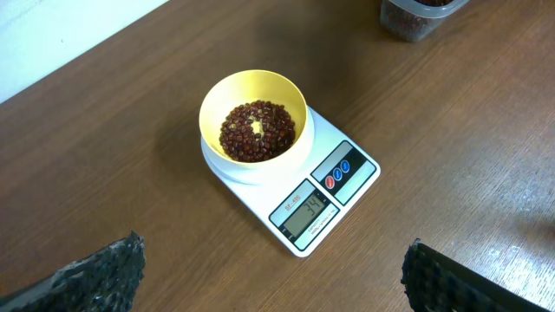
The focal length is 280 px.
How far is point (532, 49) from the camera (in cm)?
44.6
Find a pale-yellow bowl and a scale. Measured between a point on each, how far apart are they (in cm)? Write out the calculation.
Pale-yellow bowl: pixel (251, 86), depth ≈ 34.7 cm
Scale: pixel (301, 204), depth ≈ 33.3 cm
Gap in the image plane ≈ 15.6 cm
Depth gap = 34.7 − 33.3 = 1.4 cm
Distance = √(gap in the image plane² + depth gap²) = √(15.6² + 1.4²) = 15.7 cm
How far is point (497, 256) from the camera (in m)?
0.322
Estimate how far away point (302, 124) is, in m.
0.318
